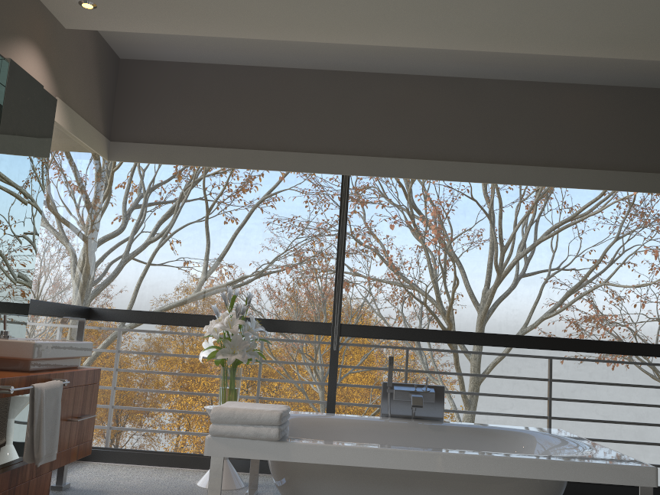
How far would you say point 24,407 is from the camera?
3.16 m

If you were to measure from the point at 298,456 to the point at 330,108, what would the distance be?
2935mm

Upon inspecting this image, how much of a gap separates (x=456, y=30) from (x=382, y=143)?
130 cm

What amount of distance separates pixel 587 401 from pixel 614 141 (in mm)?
4066

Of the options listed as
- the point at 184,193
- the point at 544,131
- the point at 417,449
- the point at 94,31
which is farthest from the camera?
the point at 184,193

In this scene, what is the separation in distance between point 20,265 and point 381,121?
269cm

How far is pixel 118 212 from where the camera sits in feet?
24.8

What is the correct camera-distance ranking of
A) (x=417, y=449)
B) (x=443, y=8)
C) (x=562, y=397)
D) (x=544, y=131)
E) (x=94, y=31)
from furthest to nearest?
(x=562, y=397) > (x=544, y=131) > (x=94, y=31) > (x=443, y=8) > (x=417, y=449)

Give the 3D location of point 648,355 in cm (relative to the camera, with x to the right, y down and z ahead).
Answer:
(228, 77, 483)

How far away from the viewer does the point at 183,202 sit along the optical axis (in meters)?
17.8

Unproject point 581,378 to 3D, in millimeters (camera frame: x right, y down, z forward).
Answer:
(2418, 1256, 6499)

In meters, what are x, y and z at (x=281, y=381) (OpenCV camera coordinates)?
(-0.59, 1.64, 8.36)

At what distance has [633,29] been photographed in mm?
3763

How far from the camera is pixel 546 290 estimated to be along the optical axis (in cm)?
669

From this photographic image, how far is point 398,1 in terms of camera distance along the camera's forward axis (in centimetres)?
364

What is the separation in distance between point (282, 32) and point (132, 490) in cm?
289

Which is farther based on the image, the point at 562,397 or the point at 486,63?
the point at 562,397

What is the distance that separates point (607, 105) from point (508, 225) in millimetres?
2030

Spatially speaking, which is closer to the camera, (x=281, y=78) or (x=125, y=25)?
(x=125, y=25)

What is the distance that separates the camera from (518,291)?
22.0ft

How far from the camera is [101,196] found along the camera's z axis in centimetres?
1709

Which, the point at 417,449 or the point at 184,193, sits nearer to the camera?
the point at 417,449

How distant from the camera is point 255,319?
4959 millimetres
